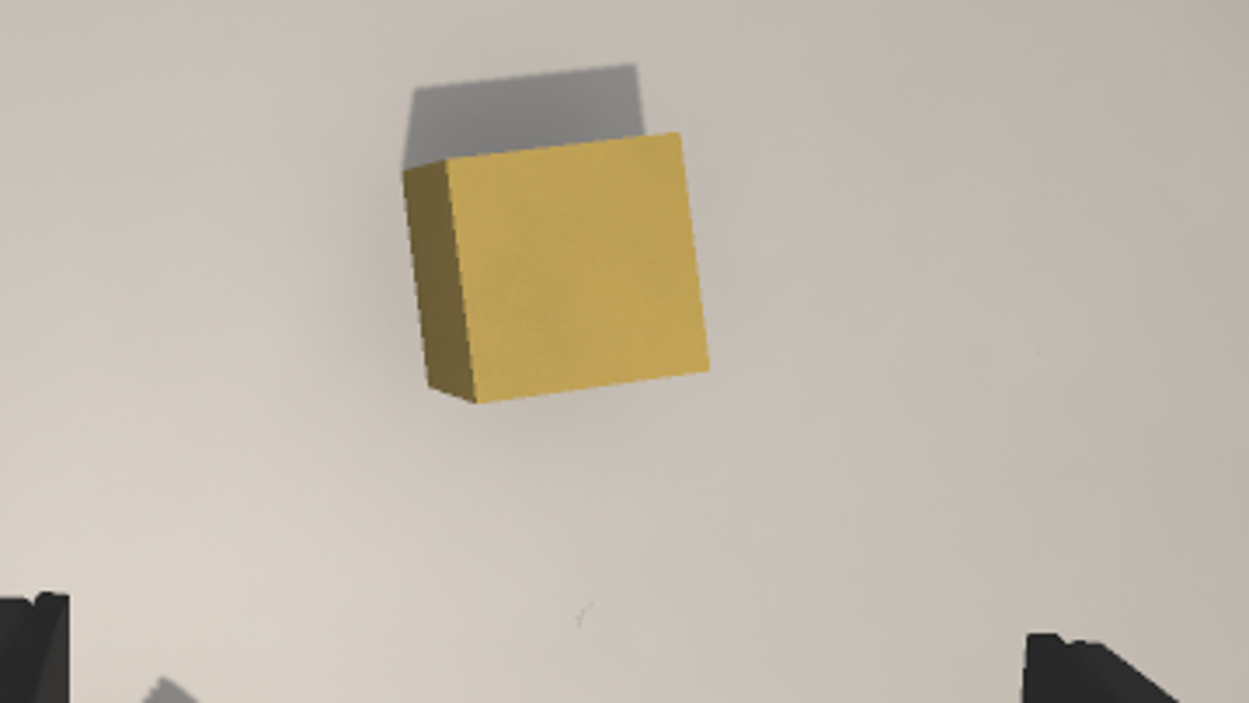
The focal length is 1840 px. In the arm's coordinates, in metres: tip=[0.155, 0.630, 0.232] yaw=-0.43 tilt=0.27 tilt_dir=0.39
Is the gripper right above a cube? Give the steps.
Cube: pixel (554, 269)
Spot straight below the gripper: (204, 385)
Offset right in the picture ≈ 0.070 m
Offset up in the picture ≈ 0.030 m
Picture right, in the arm's axes = (cos(yaw), sin(yaw)) = (cos(-0.43), sin(-0.43)) = (0.909, -0.417)
Picture up, in the arm's axes = (-sin(yaw), cos(yaw)) = (0.417, 0.909)
Move = offset right × picture right + offset up × picture up = 0.070 × (0.909, -0.417) + 0.030 × (0.417, 0.909) = (0.076, -0.002) m
New position = tip + move = (0.155, 0.630) + (0.076, -0.002) = (0.231, 0.628) m
Distance to move = √(0.076² + (-0.002)²) = 0.076 m
Lined up (within 0.02 m)? 0.076 ≥ 0.02, so no
